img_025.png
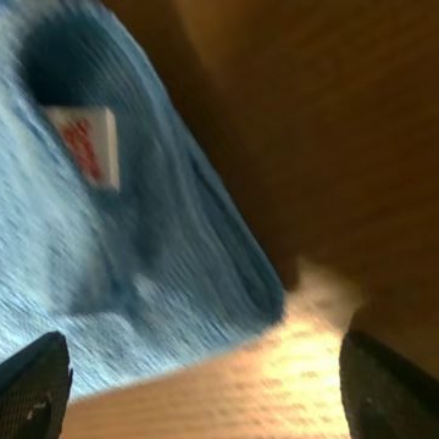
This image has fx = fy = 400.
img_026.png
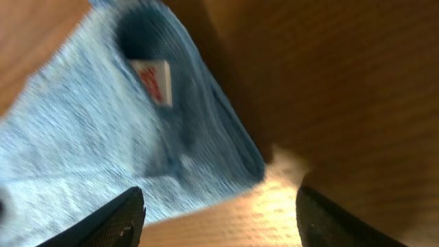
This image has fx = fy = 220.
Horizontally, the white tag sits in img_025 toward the left.
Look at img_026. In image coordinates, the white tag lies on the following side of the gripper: left.
